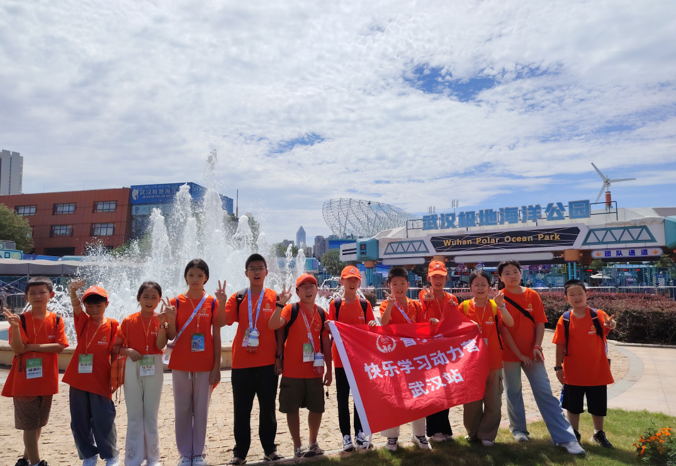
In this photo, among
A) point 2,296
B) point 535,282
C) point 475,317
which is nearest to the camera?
point 475,317

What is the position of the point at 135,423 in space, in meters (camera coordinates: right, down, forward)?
(-1.74, 1.64, 3.83)

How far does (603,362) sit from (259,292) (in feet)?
11.3

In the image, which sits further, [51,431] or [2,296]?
[2,296]

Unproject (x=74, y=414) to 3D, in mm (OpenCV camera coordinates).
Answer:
(-2258, 1551, 3807)

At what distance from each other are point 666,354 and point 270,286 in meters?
11.9

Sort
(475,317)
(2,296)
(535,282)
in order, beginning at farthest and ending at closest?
(535,282)
(2,296)
(475,317)

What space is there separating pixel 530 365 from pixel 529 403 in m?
2.25

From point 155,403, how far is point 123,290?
9.21 meters

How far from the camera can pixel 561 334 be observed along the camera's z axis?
450cm

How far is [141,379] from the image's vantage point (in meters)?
3.88

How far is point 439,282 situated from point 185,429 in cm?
278

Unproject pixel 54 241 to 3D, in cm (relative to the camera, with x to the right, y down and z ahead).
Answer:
(-3417, 102, 5353)

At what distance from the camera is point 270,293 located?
4.37 metres

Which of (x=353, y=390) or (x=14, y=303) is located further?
(x=14, y=303)

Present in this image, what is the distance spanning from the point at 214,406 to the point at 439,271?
355 cm

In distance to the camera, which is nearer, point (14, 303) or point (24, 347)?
point (24, 347)

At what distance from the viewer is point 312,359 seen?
13.7ft

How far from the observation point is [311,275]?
4379mm

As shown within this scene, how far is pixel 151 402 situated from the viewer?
12.7 ft

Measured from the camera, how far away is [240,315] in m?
4.21

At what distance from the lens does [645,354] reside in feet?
31.0

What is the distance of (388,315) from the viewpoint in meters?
4.36
